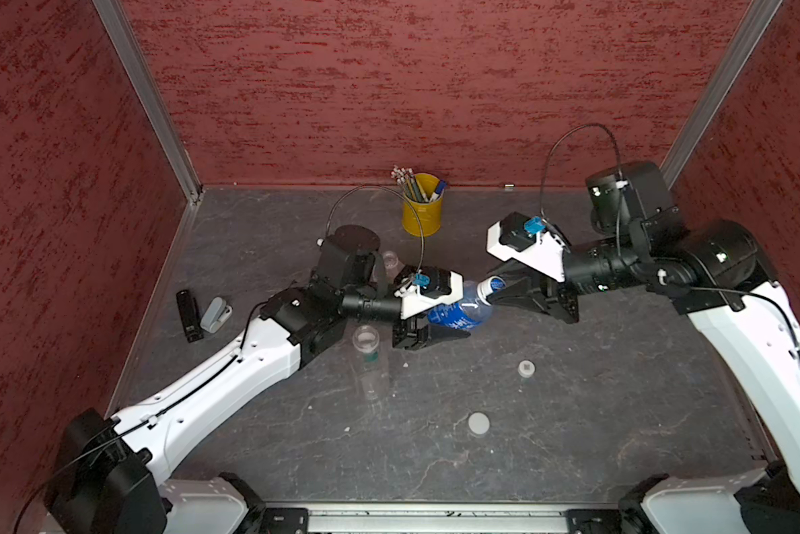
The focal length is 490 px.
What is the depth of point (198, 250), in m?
1.127
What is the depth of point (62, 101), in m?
0.796
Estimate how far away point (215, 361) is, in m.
0.494
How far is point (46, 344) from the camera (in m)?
0.765
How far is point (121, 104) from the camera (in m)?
0.971
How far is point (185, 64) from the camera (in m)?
1.010
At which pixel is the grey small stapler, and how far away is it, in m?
(219, 313), 0.971 m
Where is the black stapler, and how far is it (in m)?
(189, 311), 0.971 m
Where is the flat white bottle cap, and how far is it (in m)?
(479, 423), 0.867 m
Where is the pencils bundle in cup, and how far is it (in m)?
(408, 180), 1.016 m
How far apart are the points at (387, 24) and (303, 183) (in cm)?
48.3
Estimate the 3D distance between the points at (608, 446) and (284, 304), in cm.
63.8
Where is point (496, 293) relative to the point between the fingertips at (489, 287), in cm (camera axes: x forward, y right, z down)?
-2.9, 0.4, 0.4
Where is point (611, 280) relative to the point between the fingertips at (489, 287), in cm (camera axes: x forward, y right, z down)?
-10.0, 11.2, -1.9
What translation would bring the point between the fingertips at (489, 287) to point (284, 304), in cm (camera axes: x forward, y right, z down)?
-5.1, -24.7, 1.3
